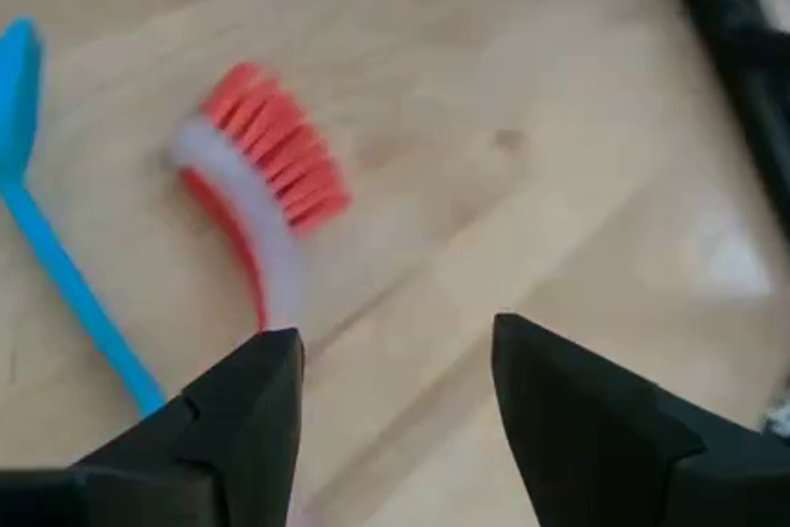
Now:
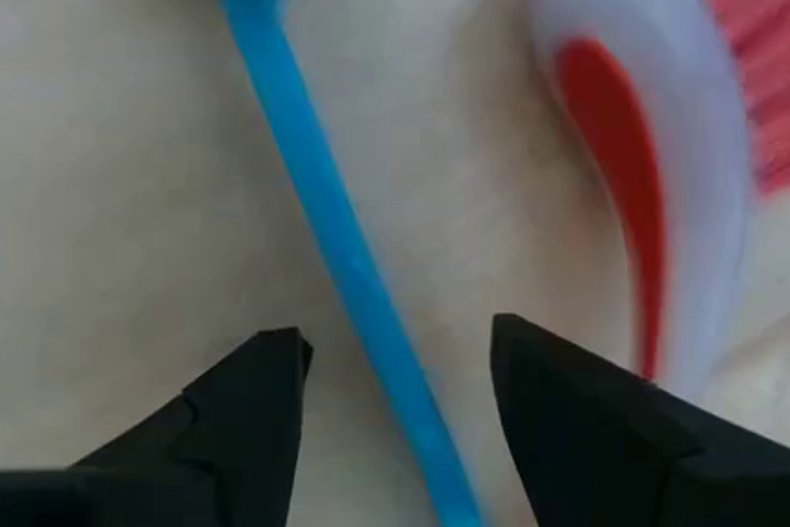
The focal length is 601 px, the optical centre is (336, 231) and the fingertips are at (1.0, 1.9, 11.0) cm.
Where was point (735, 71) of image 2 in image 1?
[261, 175]
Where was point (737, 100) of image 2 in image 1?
[266, 190]
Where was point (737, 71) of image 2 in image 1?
[263, 175]
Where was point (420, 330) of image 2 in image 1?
[138, 337]
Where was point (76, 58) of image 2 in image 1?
out of view
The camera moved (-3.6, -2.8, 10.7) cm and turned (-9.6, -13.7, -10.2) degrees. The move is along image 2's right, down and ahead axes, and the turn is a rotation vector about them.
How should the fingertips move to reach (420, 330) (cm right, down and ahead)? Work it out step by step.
Match in image 1: (138, 337)
Lens distortion: small
Without the rotation = (138, 337) rotated by (9.6, 13.7, 10.2) degrees = (283, 211)
Shift in x = 283 - 420 = -137 px
Pixels from centre = 283 - 336 = -53 px
Depth = (focal length * move right - pixels from centre * move ahead) / shift = (601 * (-3.6) - (-53) * 10.7) / (-137) = (-2163.6 - (-567.1)) / (-137) = -1596.5 / (-137) = 11.7 cm
Right of the camera = (x - centre x) * depth / focal length = (420 - 336) * 11.7 / 601 = 1.6 cm
Down from the camera = (y - centre y) * depth / focal length = (330 - 231) * 11.7 / 601 = 1.9 cm
Offset = (right, down, depth) - fingertips = (1.6, 1.9, 11.7) - (1.0, 1.9, 11.0) = (0.6, 0.0, 0.7) cm
Would the fingertips close on that exact spot? maybe
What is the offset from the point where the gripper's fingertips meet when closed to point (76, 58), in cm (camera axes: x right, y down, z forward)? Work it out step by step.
Match in image 1: out of view, so can't triangulate
Depth: about 9.7 cm
Right of the camera = (x - centre x) * depth / focal length = (76 - 336) * 9.7 / 601 = -4.2 cm
Down from the camera = (y - centre y) * depth / focal length = (58 - 231) * 9.7 / 601 = -2.8 cm
Offset = (right, down, depth) - fingertips = (-4.2, -2.8, 9.7) - (1.0, 1.9, 11.0) = (-5.2, -4.7, -1.3) cm
Would the fingertips close on that exact spot? no
